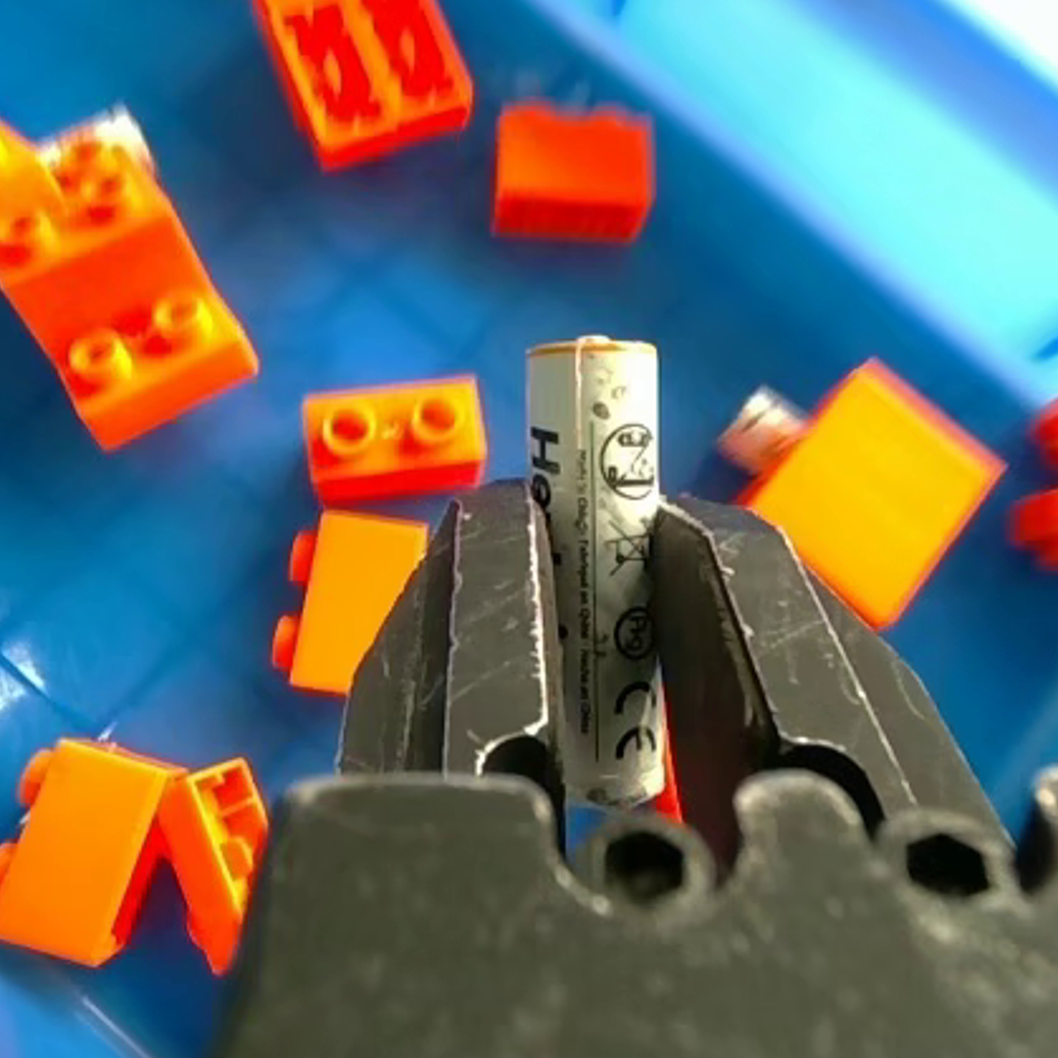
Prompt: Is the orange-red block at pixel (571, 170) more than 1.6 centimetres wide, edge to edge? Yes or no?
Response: Yes.

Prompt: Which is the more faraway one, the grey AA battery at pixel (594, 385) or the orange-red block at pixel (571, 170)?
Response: The orange-red block.

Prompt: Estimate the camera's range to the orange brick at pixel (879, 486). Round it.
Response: 18 centimetres.

